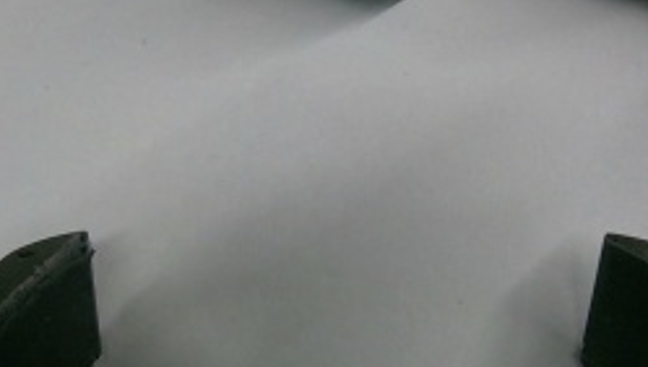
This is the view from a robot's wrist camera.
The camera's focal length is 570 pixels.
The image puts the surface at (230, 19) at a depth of 14.3 centimeters.
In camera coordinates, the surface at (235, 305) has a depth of 10.6 centimeters.
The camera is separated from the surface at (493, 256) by 11.5 centimeters.
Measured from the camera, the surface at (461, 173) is 12.4 centimeters away.
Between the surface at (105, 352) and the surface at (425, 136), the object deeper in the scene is the surface at (425, 136).
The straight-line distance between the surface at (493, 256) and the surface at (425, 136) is 3.1 centimeters.
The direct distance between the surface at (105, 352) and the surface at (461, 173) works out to 8.0 centimeters.
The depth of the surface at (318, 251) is 11.3 centimeters.
